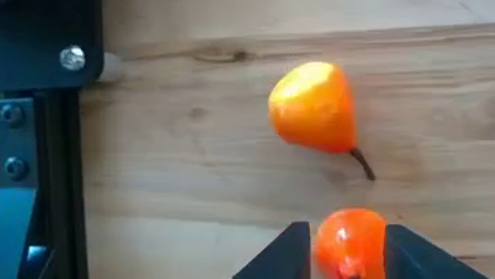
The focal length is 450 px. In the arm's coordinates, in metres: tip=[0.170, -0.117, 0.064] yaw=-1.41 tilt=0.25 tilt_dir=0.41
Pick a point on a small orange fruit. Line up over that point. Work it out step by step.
Small orange fruit: at (348, 249)
Going straight down, the gripper lands at: (340, 195)
Offset right in the image ≈ 0.003 m
Offset up in the image ≈ -0.016 m
Image right, in the arm's axes = (cos(yaw), sin(yaw)) = (cos(-1.41), sin(-1.41)) = (0.160, -0.987)
Image up, in the arm's axes = (-sin(yaw), cos(yaw)) = (0.987, 0.160)
Move = offset right × image right + offset up × image up = 0.003 × (0.160, -0.987) + (-0.016) × (0.987, 0.160) = (-0.015, -0.006) m
New position = tip + move = (0.170, -0.117) + (-0.015, -0.006) = (0.155, -0.123) m
Length of the move = √((-0.015)² + (-0.006)²) = 0.016 m
Lined up before the move (within 0.02 m)? 0.016 < 0.02, so yes
